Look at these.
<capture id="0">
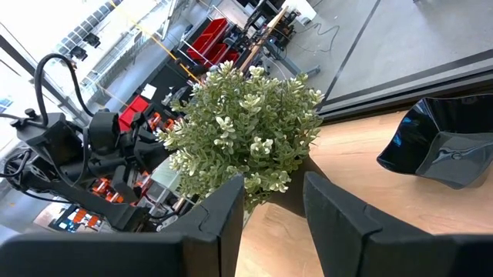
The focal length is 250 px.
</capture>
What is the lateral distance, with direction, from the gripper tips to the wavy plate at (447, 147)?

18.9 centimeters to the right.

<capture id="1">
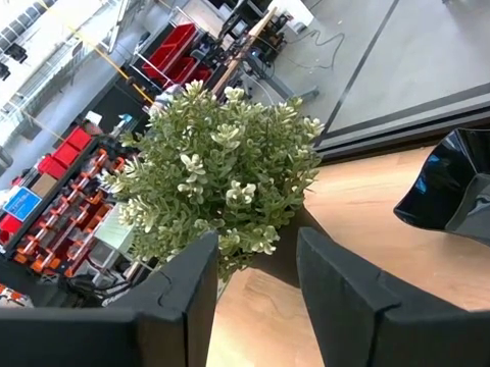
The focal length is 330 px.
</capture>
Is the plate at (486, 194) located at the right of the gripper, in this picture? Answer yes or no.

Yes.

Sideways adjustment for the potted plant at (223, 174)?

1.0 centimeters to the left.

